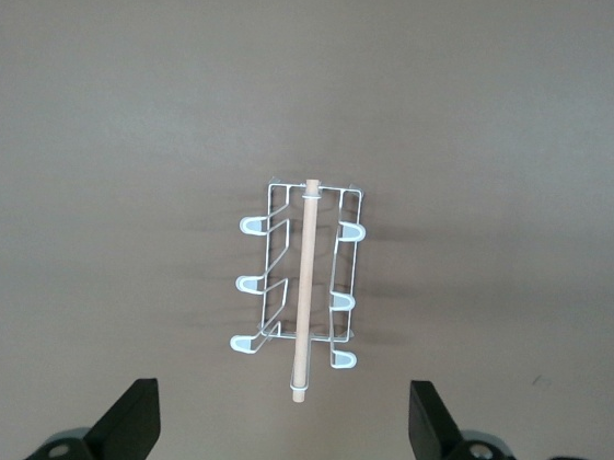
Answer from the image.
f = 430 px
I'd like the distance from the camera to the holder seen at x=302, y=286. No need to be exact.
~45 cm.
From the holder seen at x=302, y=286, how far is the spot at pixel x=274, y=193? No need to be exact.
~20 cm.
Any idea how far the spot at pixel x=382, y=376 is from the spot at pixel x=68, y=122? No need to be exact.
~60 cm.
Where along the depth axis is the spot at pixel x=274, y=193, counting from the camera? No need to be exact.
~62 cm.
Tell me the distance between the camera and the spot at pixel x=145, y=269. No need to be exact.
~64 cm.
How far does the spot at pixel x=273, y=298 lie from the point of view of this shot? No need to be exact.
~64 cm.
If I'm looking through this camera, how far away is the spot at pixel x=393, y=204? No need to be exact.
~61 cm.
Roughly how far is the spot at pixel x=145, y=269 from the spot at pixel x=393, y=204 in the actual scene? No need to be exact.
~38 cm.
